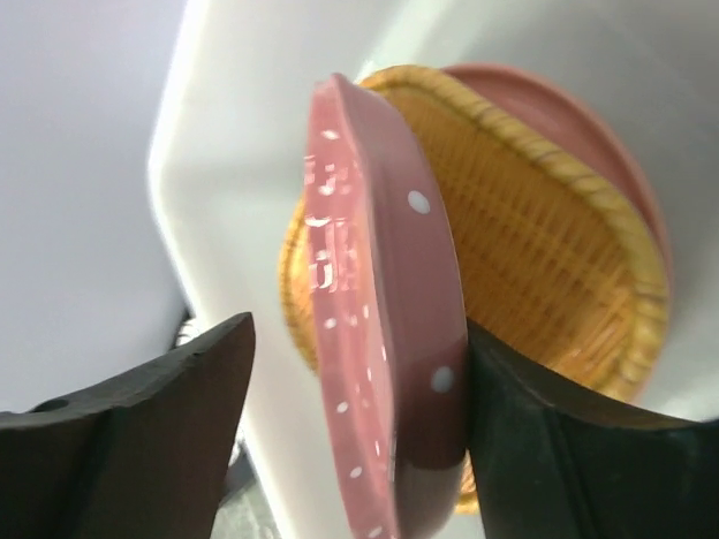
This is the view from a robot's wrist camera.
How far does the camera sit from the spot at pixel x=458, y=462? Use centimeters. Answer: 11.6 cm.
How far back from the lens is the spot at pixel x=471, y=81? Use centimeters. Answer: 19.8 cm.
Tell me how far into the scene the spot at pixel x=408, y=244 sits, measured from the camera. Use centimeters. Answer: 10.8 cm.
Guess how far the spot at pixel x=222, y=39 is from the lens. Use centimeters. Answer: 27.8 cm.
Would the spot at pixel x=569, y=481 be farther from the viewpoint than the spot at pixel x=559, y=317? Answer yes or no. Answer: No.
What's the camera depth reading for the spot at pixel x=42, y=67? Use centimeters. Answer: 29.2 cm.
